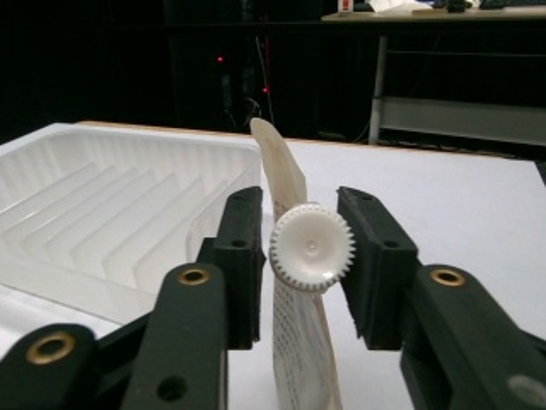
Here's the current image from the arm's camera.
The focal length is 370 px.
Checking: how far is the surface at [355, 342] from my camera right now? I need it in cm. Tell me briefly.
Roughly 24.6 cm from the viewpoint.

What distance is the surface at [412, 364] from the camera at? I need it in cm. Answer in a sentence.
I'd say 7.1 cm.

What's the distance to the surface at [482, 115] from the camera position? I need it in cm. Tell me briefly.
Approximately 162.6 cm.

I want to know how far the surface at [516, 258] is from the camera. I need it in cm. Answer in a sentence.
It's 30.8 cm away.

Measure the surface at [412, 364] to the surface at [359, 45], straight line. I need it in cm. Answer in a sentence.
It comes to 181.6 cm.

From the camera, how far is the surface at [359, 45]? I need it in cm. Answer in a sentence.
The camera is 168.2 cm from the surface at [359, 45].

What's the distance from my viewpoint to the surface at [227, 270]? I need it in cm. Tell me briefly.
Maybe 7.5 cm.

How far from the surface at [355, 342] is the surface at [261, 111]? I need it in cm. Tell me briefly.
About 192.6 cm.

